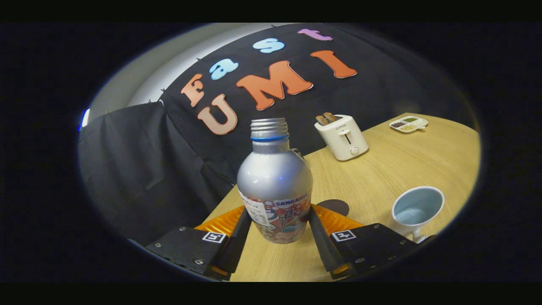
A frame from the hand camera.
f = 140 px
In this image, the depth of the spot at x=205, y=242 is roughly 2.5 in.
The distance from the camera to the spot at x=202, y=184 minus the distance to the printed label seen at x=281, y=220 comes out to 42.9 in.
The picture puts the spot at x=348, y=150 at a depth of 17.3 in.
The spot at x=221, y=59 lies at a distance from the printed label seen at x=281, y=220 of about 47.8 in.
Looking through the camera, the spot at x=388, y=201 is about 8.1 in away.
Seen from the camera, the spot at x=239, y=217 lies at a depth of 4.6 in.
